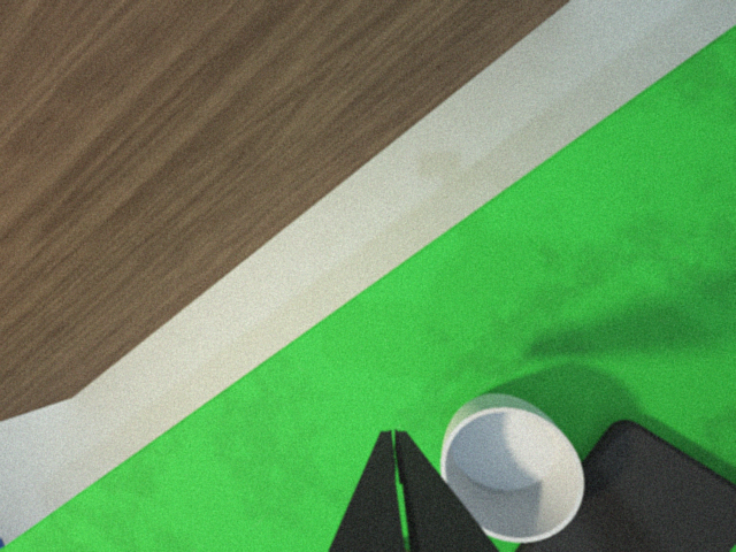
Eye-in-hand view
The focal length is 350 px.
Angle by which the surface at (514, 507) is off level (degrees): 81
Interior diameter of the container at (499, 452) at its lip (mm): 58
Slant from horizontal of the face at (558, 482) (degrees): 82
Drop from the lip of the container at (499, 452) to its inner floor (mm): 27
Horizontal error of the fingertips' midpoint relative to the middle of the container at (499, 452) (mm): 56
